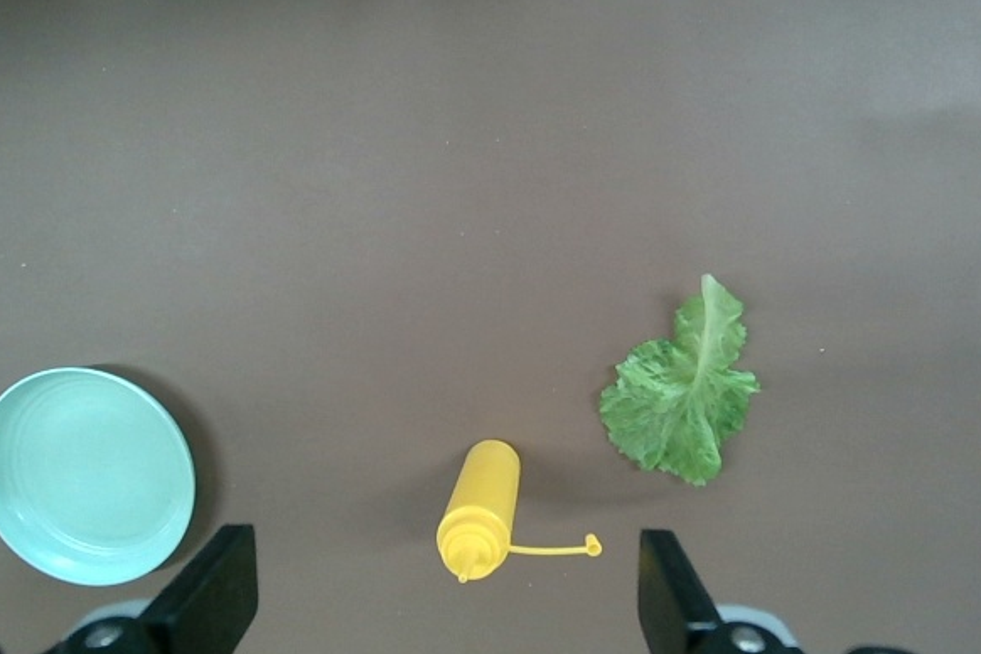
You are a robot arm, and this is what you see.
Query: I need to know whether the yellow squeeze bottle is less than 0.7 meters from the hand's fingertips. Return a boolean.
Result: true
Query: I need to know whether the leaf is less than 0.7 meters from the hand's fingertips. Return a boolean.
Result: true
